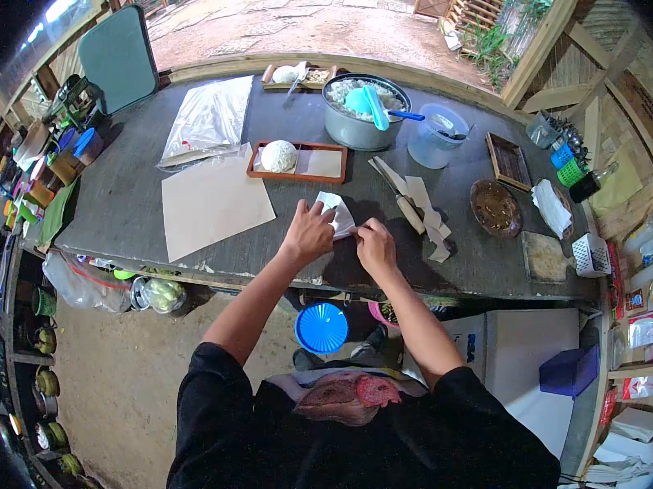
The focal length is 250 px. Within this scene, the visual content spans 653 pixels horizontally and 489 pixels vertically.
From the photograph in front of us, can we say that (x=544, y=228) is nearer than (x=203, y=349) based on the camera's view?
No

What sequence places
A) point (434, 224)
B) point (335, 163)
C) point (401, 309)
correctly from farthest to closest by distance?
point (335, 163), point (434, 224), point (401, 309)

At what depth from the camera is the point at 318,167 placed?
623 mm

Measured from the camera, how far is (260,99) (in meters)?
0.737

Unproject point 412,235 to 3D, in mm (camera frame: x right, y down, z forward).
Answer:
(204, -22, 571)

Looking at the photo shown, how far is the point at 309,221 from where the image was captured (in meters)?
0.464

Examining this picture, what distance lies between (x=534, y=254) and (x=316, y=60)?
1.047 metres

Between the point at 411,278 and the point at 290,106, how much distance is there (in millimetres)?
647

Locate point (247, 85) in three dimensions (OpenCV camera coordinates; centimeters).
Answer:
(-29.6, -58.9, 75.6)

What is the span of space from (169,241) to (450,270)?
701 millimetres

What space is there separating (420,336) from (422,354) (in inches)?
1.31

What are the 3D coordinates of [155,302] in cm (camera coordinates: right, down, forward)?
(-97.3, 31.5, 115.0)

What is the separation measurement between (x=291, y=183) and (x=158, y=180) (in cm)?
42.3

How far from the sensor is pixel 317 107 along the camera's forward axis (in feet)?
2.401

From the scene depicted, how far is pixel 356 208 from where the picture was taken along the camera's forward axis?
0.591 metres

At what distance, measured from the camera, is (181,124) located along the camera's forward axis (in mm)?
672

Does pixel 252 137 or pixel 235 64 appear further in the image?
pixel 235 64

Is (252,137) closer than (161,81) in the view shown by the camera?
Yes

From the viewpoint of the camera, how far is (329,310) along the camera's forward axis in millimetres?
1234

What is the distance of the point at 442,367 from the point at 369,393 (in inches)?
5.13

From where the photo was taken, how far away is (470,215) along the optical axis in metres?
0.605

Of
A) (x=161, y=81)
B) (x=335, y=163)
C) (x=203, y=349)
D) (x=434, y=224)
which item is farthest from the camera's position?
(x=161, y=81)

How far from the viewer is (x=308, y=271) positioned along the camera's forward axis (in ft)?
1.743
